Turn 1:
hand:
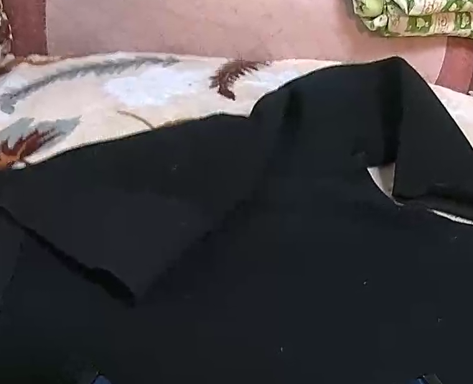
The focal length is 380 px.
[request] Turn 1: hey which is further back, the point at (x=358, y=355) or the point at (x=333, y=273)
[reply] The point at (x=333, y=273)
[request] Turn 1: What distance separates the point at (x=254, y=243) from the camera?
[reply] Approximately 18.7 cm
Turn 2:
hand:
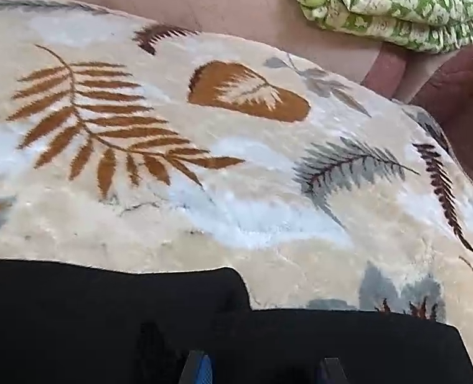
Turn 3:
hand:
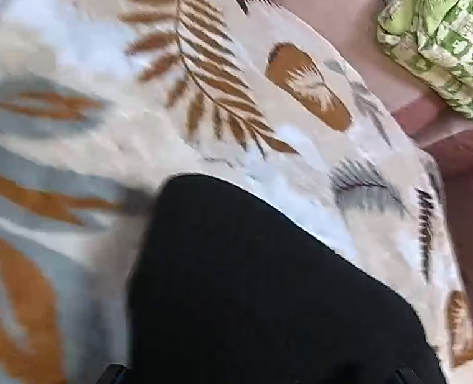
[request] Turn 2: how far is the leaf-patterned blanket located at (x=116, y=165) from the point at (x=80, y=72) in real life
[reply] Approximately 11.3 cm
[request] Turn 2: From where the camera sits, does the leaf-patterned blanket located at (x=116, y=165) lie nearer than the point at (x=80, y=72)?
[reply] Yes
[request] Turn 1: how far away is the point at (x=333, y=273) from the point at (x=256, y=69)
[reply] Approximately 34.7 cm
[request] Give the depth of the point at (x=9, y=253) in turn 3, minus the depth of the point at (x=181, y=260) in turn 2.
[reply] -7.3 cm
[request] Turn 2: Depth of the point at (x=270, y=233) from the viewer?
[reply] Approximately 21.2 cm
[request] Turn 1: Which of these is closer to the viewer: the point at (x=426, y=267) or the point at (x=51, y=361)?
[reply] The point at (x=51, y=361)
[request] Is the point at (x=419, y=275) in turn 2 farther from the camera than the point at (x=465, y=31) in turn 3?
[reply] No
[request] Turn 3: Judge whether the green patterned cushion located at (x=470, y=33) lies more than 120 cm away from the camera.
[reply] No
